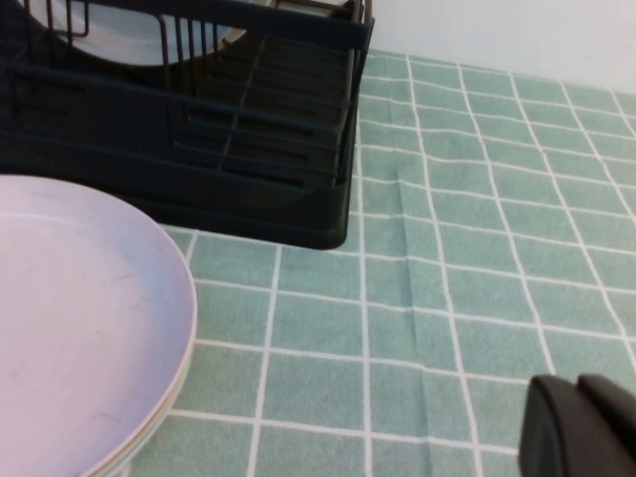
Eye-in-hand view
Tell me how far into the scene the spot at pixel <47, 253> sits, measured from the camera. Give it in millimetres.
about 327 mm
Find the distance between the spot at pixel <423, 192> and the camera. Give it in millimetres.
about 452 mm
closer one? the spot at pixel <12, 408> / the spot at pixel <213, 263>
the spot at pixel <12, 408>
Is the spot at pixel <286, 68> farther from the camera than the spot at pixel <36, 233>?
yes
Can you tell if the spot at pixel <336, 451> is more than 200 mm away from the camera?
yes
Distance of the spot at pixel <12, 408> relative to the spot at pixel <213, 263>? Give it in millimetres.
about 130 mm
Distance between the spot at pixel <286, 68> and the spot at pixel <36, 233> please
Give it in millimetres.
about 270 mm
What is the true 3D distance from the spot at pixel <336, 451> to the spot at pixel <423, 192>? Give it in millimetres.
about 224 mm
